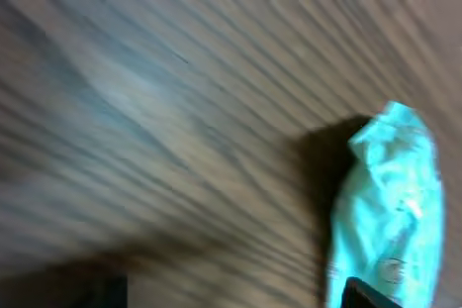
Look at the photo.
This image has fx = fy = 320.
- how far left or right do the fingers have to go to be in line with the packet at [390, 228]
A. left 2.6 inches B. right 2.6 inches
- B
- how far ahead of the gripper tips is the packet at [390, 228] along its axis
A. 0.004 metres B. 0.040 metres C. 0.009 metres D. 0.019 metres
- B
